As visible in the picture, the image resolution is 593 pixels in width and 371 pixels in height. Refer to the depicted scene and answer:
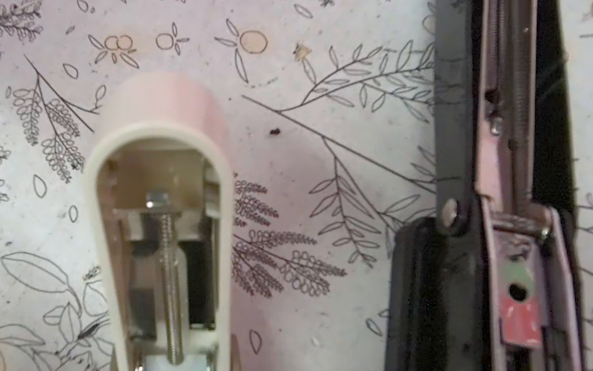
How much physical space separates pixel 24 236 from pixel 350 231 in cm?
8.9

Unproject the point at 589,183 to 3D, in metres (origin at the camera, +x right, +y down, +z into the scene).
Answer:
(0.076, 0.000, 0.160)

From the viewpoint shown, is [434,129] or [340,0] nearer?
[434,129]

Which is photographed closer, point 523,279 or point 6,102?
point 523,279

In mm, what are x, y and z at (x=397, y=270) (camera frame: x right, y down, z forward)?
(24, 20, 137)

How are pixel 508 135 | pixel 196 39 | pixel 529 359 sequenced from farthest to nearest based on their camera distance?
pixel 196 39 > pixel 508 135 > pixel 529 359

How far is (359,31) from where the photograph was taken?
0.170 m

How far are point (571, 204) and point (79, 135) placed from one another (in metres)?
0.122

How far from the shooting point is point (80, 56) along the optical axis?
15.2 cm

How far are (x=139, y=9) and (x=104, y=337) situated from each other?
9.8 cm

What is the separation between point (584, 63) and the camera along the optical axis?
6.94 inches

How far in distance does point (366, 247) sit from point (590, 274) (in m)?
0.056

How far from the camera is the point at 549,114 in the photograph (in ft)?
0.435

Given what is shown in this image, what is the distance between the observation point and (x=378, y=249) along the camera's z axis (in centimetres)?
14.3

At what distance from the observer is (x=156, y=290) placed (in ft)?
0.276

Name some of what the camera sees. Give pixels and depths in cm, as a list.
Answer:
- black stapler (501, 18): 14.3 cm

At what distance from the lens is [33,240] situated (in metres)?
0.128

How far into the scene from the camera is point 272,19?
0.549ft
